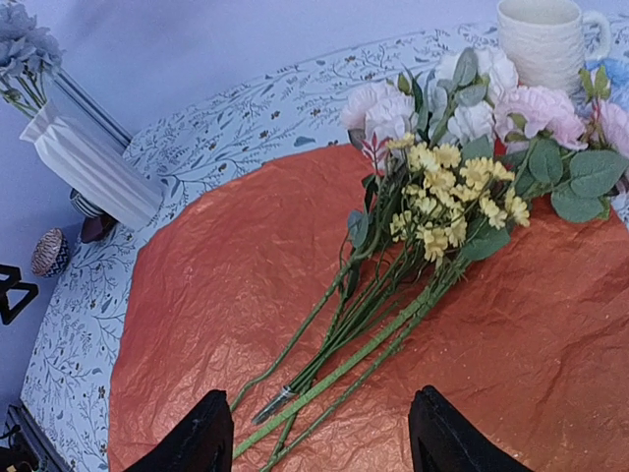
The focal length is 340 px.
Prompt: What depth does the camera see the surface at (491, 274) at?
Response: Approximately 21.7 centimeters.

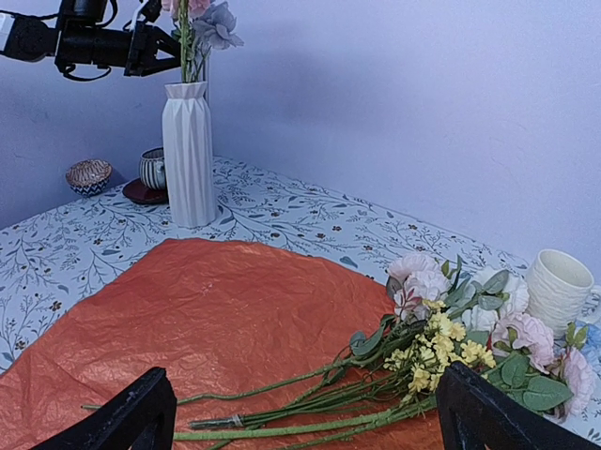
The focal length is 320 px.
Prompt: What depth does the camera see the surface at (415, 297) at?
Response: Approximately 31.6 centimeters.

